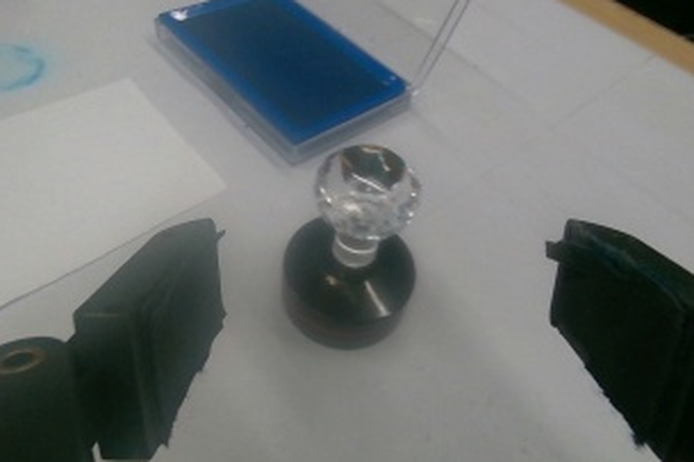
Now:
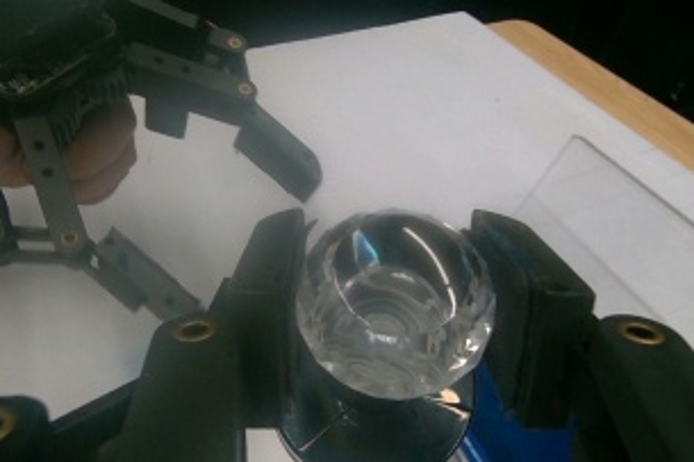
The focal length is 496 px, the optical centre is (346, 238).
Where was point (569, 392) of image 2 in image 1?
on the gripper
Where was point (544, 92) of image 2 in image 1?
out of view
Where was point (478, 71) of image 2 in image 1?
out of view
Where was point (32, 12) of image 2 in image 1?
out of view
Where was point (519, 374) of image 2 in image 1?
on the gripper
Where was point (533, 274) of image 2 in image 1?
on the gripper
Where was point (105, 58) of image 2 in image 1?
out of view
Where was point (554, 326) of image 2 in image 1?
on the gripper
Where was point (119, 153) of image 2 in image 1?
out of view
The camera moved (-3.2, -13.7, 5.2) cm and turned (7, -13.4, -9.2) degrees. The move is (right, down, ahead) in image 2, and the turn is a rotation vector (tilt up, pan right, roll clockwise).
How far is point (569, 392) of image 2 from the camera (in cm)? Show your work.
Match in image 1: it moves with the camera, so can't triangulate
Estimated depth ≈ 7.9 cm
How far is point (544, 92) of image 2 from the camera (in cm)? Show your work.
Match in image 1: out of view, so can't triangulate
Estimated depth ≈ 45.9 cm
